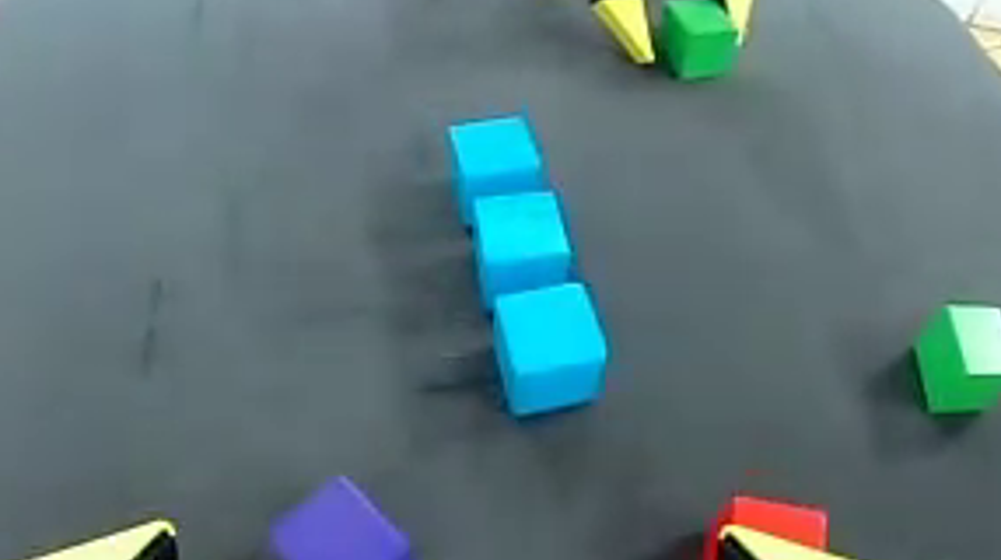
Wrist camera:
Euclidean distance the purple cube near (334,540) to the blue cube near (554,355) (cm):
8.8
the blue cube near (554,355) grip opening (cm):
3.5
